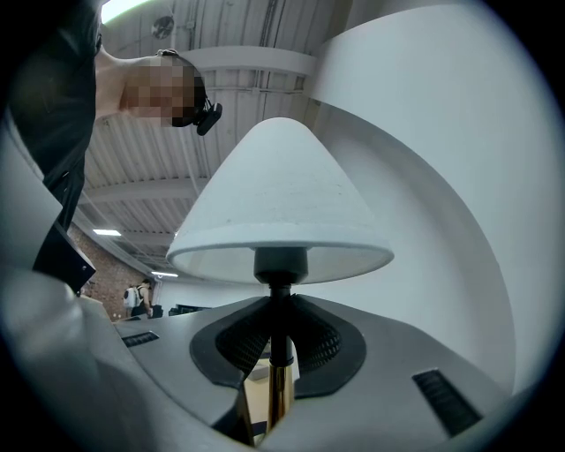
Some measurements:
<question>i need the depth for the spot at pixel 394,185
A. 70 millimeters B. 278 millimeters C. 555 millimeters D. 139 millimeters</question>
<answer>C</answer>
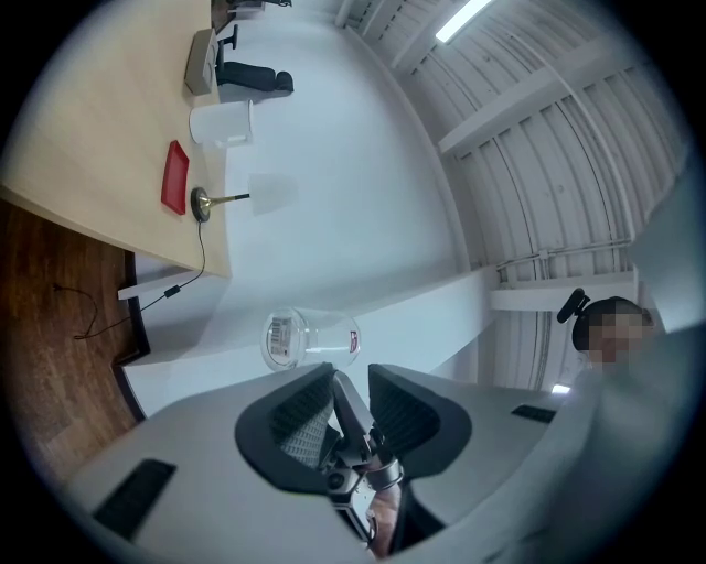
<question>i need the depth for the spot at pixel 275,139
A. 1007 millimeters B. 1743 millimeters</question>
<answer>A</answer>
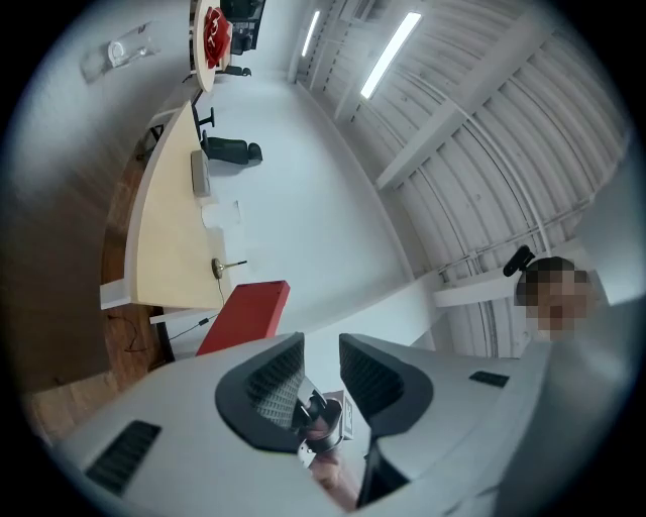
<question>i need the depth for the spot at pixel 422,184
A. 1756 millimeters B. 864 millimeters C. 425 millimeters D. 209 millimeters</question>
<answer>A</answer>
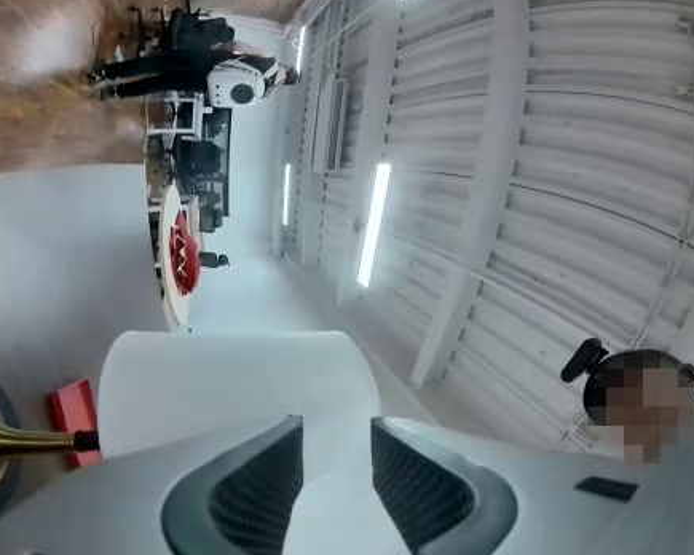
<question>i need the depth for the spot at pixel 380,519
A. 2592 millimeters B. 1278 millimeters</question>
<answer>B</answer>
